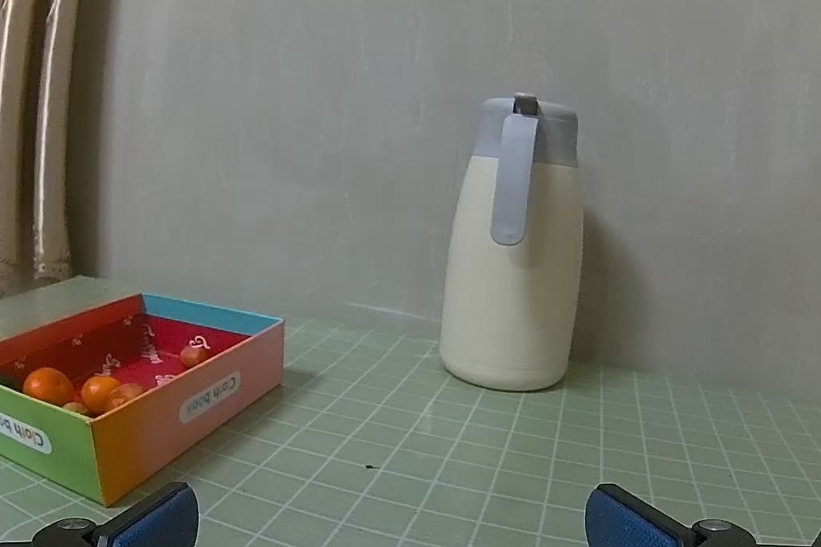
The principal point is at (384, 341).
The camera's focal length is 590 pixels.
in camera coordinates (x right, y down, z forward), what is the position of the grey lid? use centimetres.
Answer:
(14.9, -19.6, 47.8)
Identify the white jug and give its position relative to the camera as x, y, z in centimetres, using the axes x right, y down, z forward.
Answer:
(10.8, -7.9, 49.6)
